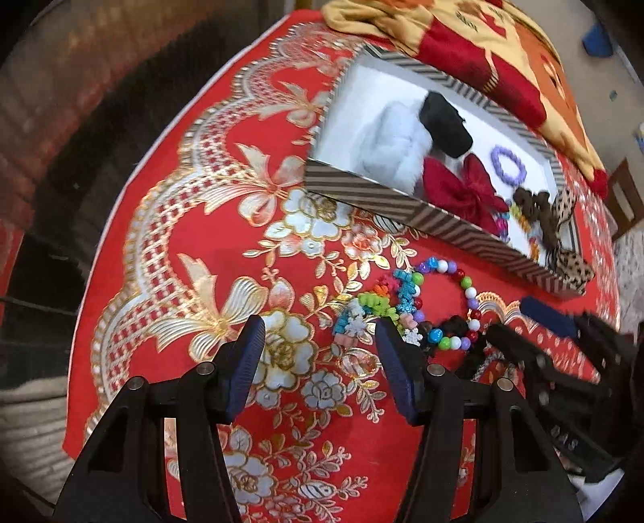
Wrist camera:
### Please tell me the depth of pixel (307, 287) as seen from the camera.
I'd estimate 159mm.

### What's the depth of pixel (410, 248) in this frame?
Approximately 176mm.

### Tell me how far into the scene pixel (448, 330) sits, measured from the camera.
Estimated at 149mm.

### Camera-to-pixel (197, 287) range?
Maybe 150mm.

